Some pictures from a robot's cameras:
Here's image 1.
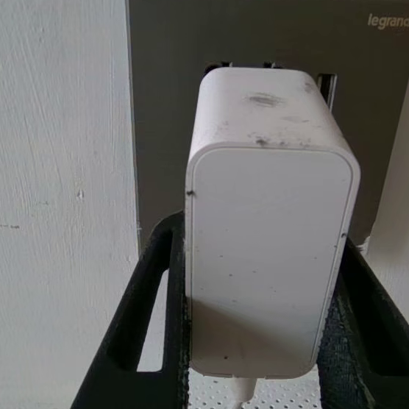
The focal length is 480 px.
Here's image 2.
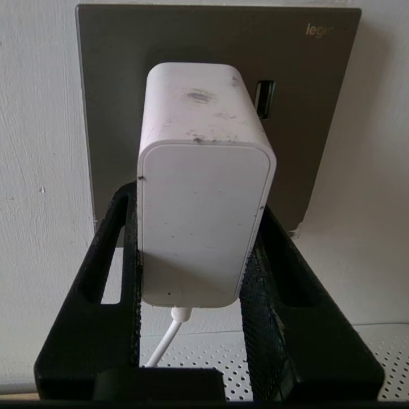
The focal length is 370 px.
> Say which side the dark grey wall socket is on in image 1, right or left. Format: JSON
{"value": "right"}
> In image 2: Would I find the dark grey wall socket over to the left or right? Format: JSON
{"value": "right"}
